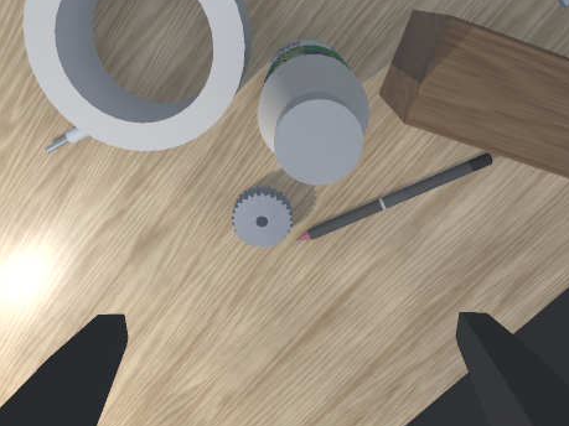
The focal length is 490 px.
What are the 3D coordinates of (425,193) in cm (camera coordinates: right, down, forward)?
(9.0, -1.2, 31.1)

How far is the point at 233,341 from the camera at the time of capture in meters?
0.362

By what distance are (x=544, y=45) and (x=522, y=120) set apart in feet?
0.282

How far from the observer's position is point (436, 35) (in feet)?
0.696

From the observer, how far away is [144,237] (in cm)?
32.6

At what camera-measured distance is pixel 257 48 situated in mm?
274

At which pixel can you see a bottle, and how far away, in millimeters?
(315, 118), 159 millimeters

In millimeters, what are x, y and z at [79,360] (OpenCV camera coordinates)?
(-41, 30, 100)

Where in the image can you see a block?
[520,99]

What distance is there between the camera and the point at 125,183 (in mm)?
310

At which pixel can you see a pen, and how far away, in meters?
[398, 197], 0.305 meters

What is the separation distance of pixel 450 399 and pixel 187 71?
0.677 m

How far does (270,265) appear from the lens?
335mm

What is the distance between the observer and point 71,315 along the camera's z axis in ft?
1.160

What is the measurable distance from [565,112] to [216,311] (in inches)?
9.74

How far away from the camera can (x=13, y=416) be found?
86 millimetres

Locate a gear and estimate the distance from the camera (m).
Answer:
(258,224), 0.308 m
